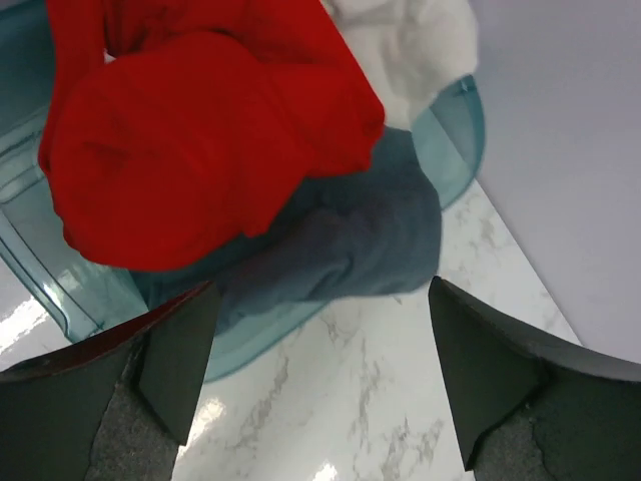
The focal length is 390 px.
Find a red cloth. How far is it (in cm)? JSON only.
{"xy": [178, 144], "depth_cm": 20.3}
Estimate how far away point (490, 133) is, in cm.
40.2
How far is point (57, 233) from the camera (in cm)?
29.2
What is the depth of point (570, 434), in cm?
6.4
